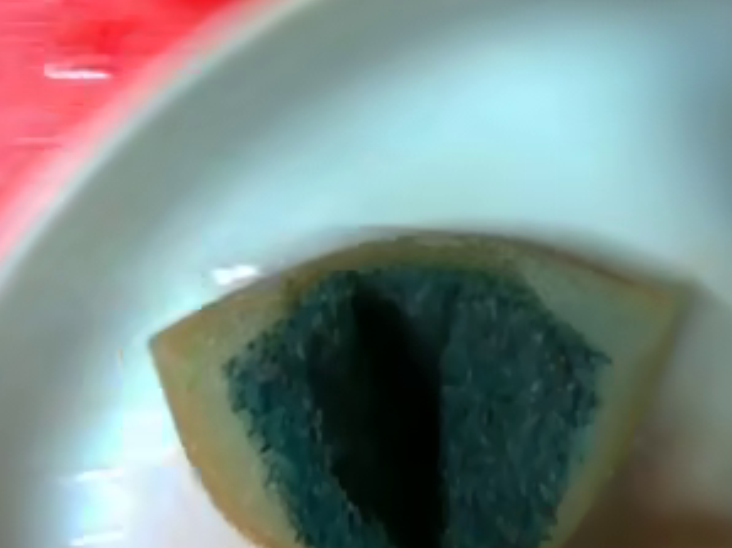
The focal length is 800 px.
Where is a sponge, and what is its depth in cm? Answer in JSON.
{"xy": [406, 389], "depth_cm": 8.5}
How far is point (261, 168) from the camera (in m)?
0.089
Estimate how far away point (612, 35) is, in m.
0.085
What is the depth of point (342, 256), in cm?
8.8
